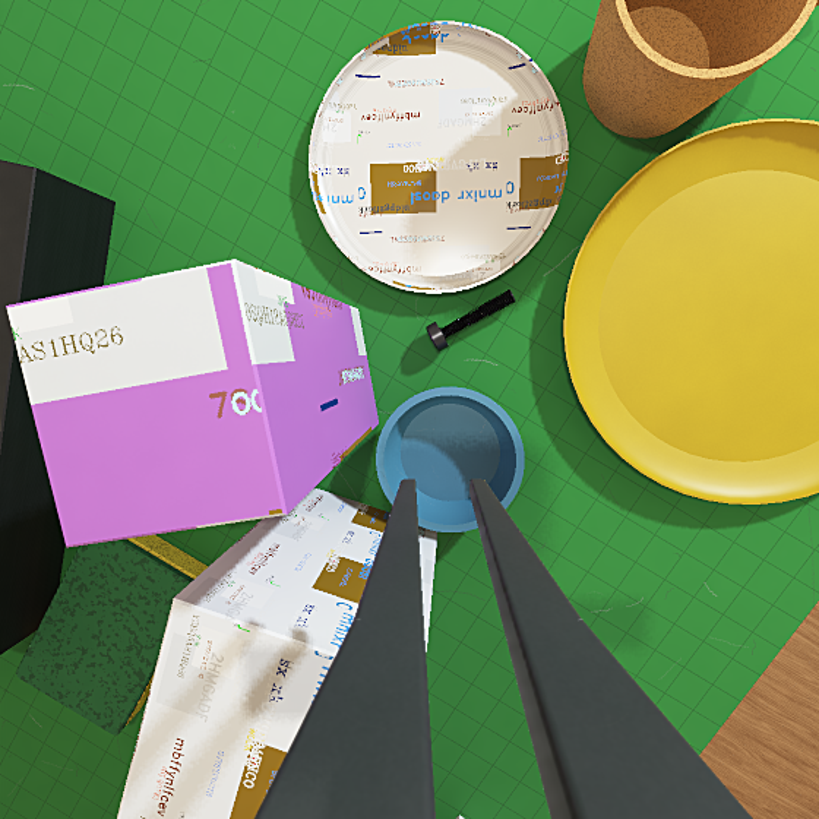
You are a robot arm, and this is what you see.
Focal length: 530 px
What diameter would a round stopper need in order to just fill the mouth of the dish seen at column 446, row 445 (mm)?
around 68 millimetres
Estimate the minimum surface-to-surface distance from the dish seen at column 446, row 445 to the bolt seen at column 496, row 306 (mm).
around 20 millimetres
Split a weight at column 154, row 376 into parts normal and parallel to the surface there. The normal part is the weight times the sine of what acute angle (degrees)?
around 90°
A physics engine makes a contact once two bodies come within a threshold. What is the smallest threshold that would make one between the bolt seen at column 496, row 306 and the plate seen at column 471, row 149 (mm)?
around 8 millimetres
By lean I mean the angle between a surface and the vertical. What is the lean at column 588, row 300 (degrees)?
around 69°
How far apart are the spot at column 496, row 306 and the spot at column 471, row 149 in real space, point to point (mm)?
around 82 millimetres
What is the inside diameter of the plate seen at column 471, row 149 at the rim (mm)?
around 129 millimetres
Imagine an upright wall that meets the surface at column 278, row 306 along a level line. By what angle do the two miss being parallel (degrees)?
around 0°
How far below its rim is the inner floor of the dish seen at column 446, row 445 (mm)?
around 21 millimetres
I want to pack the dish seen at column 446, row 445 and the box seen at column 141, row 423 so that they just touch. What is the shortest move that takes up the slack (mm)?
around 5 millimetres
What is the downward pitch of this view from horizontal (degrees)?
around 82°
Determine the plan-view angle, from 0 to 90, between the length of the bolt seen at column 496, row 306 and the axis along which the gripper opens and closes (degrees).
around 29°
